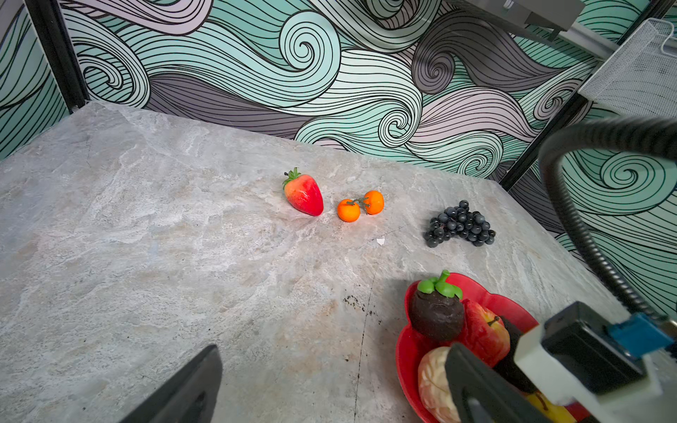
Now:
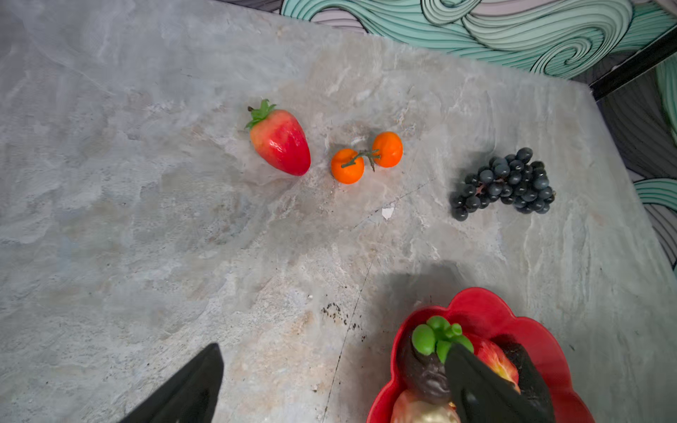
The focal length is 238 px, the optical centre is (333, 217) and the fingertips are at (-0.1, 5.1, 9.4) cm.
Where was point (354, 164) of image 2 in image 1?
[354, 205]
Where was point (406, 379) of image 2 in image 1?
[419, 319]
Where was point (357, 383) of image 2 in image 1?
[381, 356]
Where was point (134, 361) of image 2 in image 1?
[198, 326]
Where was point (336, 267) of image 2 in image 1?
[350, 272]
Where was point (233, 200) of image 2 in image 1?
[272, 227]
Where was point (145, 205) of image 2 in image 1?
[211, 227]
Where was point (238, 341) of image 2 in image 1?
[281, 317]
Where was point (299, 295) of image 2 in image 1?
[324, 288]
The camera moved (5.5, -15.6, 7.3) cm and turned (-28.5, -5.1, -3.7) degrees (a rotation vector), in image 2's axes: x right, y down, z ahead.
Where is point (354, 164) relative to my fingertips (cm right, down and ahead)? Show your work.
In image 1: (354, 205)
Lens distortion: small
With the camera's turn undone = (354, 205) rotated by (28.5, 5.1, 3.7) degrees = (387, 73)
Disparity in y = 73 − 164 = -91 px
Pixels from centre = 73 − 217 = -144 px
Depth = (focal length × move down − pixels from centre × move ahead) ÷ disparity = (238 × (-15.6) − (-144) × 7.3) ÷ (-91) = (-3712.8 − (-1051.2)) ÷ (-91) = -2661.6 ÷ (-91) = 29.2 cm
Right of the camera ≈ 2.5 cm
Down from the camera ≈ -6.1 cm
Offset = (right, down, depth) − fingertips = (2.5, -6.1, 29.2) − (-0.1, 5.1, 9.4) = (2.6, -11.2, 19.8) cm
Between the fingers? no
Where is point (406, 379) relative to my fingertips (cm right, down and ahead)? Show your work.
In image 1: (419, 319)
Lens distortion: small
With the camera's turn undone = (419, 319) rotated by (28.5, 5.1, 3.7) degrees = (433, 202)
Disparity in y = 202 − 379 = -177 px
Pixels from centre = 202 − 217 = -15 px
Depth = (focal length × move down − pixels from centre × move ahead) ÷ disparity = (238 × (-15.6) − (-15) × 7.3) ÷ (-177) = (-3712.8 − (-109.5)) ÷ (-177) = -3603.3 ÷ (-177) = 20.4 cm
Right of the camera ≈ 6.3 cm
Down from the camera ≈ 13.0 cm
Offset = (right, down, depth) − fingertips = (6.3, 13.0, 20.4) − (-0.1, 5.1, 9.4) = (6.4, 7.9, 11.0) cm
Between the fingers? no
